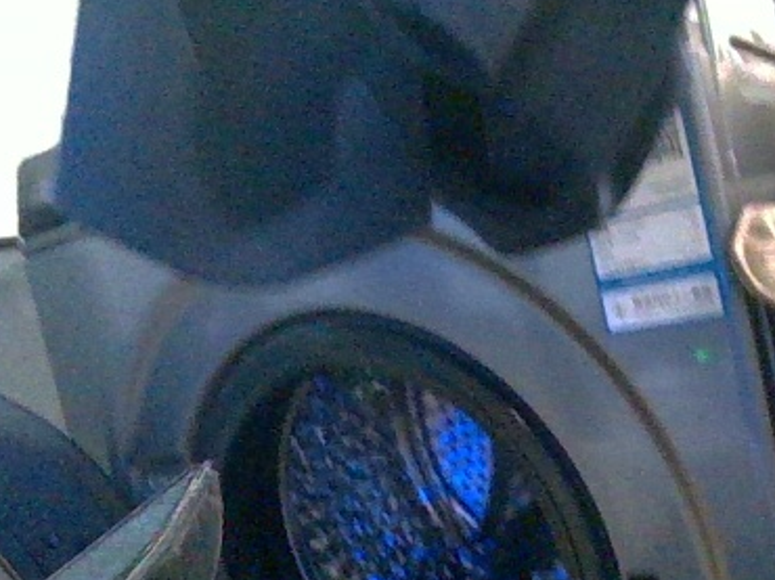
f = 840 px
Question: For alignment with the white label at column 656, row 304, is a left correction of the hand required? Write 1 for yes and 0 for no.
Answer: 0

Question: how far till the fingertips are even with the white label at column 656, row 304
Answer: 0.292m

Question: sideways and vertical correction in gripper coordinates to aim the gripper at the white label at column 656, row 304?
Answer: right: 0.084m and down: 0.149m

